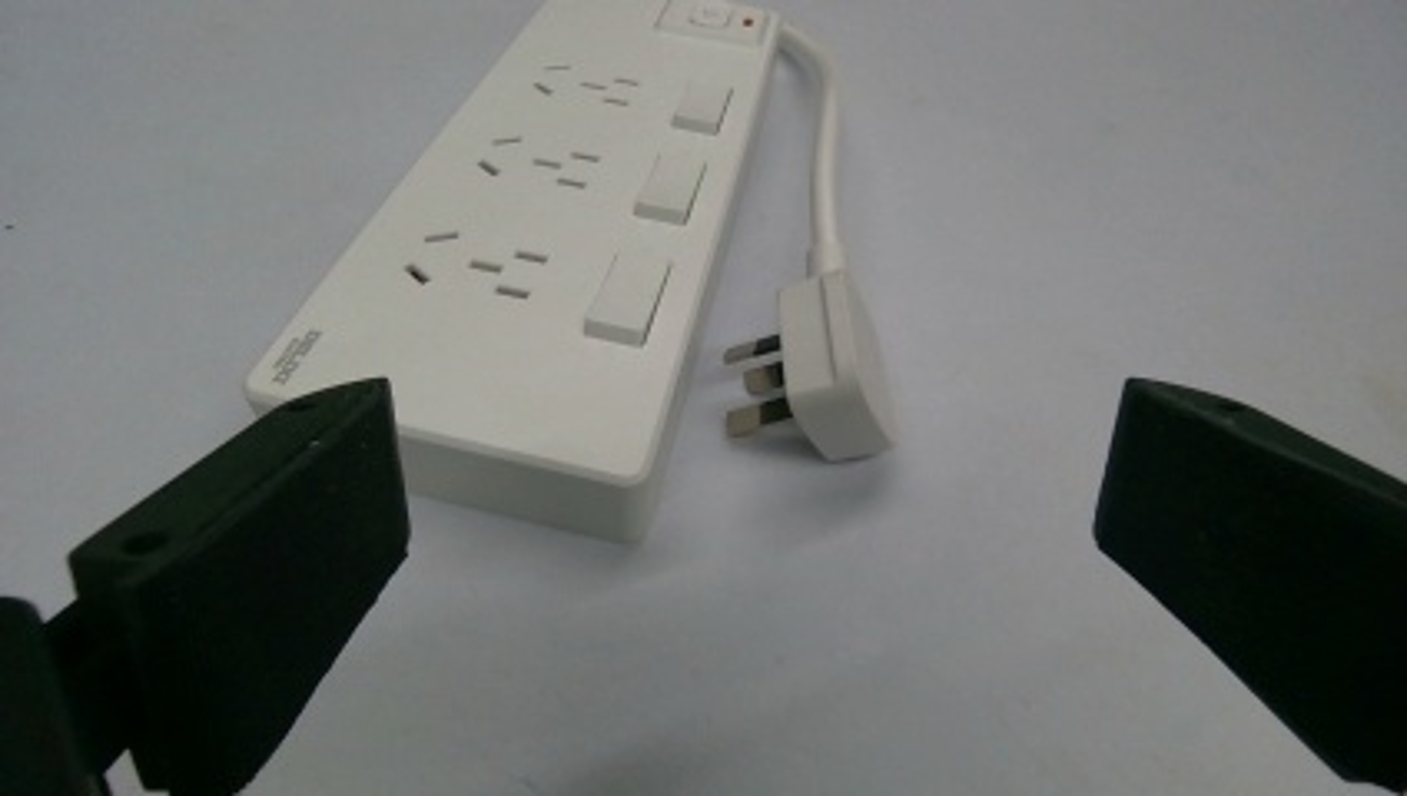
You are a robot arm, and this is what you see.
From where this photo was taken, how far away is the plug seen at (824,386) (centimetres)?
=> Approx. 14.9 centimetres
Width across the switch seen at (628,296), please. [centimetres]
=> Approx. 1.3 centimetres
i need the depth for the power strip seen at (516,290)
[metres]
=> Approx. 0.168 metres
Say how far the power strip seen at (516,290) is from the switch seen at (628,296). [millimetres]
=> Approx. 27 millimetres
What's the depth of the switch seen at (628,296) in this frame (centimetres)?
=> Approx. 16.7 centimetres
